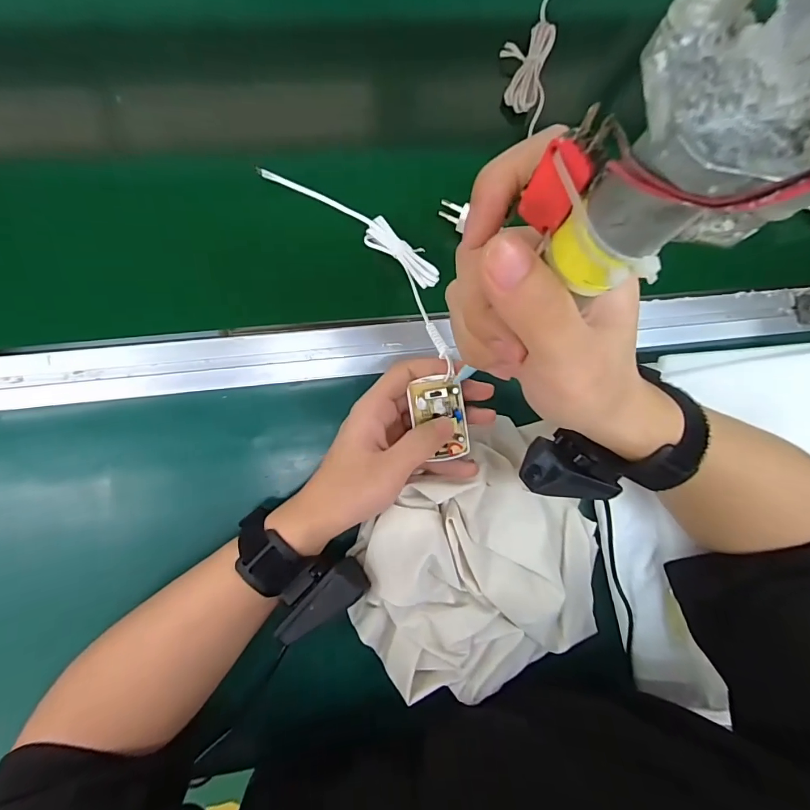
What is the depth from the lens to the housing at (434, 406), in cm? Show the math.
Edge pixels: (431, 375), (445, 461)
Physical size parallel to the image plane ≈ 6.1 cm
Size in pixels = √((445 − 431)² + (461 − 375)²) = 87 px
Focal length ≈ 430 px
Depth = focal length × physical size / size in pixels = 430 × 6.1 / 87 = 30.1 cm
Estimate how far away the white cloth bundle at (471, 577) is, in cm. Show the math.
Edge pixels: (475, 426), (475, 704)
Physical size parallel to the image plane ≈ 21.2 cm
Size in pixels = 704 − 426 = 278 px
Depth = focal length × physical size / size in pixels = 430 × 21.2 / 278 = 32.8 cm
